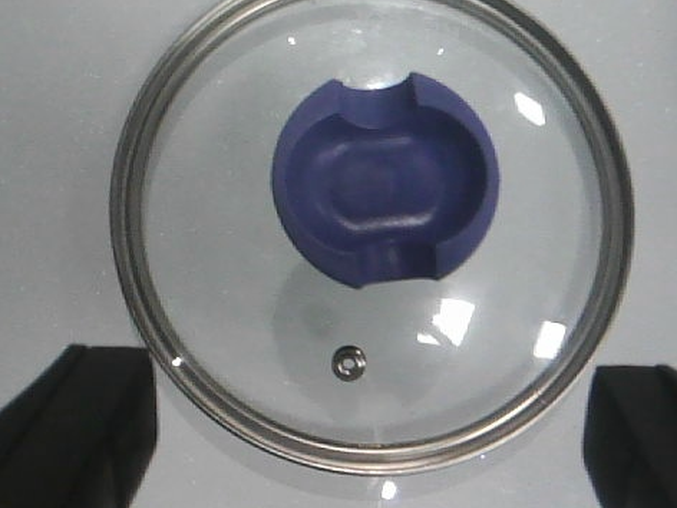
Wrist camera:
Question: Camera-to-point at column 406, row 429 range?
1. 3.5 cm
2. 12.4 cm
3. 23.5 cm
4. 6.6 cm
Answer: 3. 23.5 cm

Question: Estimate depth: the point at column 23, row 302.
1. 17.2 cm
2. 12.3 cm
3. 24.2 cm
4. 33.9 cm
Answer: 3. 24.2 cm

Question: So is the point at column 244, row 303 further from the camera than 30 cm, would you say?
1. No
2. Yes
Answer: 1. No

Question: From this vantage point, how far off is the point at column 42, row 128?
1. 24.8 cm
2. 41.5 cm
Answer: 1. 24.8 cm

